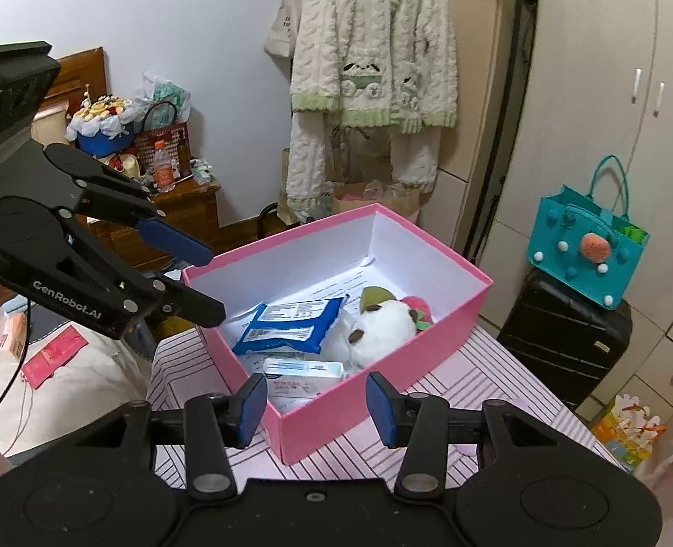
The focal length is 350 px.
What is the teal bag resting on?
a black suitcase
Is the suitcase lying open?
no, it's closed
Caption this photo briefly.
Robot grippers around an open pink box in a bedroom
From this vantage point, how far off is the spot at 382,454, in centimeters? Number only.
31.8
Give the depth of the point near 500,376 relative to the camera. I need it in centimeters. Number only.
40.4
